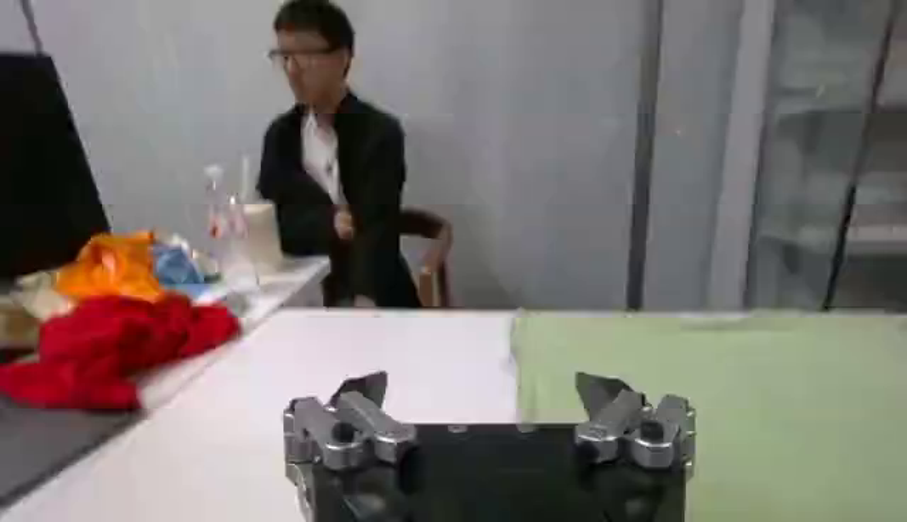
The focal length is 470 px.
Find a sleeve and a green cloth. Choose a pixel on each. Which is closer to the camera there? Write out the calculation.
Sleeve: pixel (376, 243), depth ≈ 106.9 cm
Green cloth: pixel (791, 380), depth ≈ 51.2 cm
Compare the depths: 51.2 < 106.9
Closer: green cloth
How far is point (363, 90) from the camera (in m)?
1.860
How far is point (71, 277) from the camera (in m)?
0.698
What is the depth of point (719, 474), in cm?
38.8
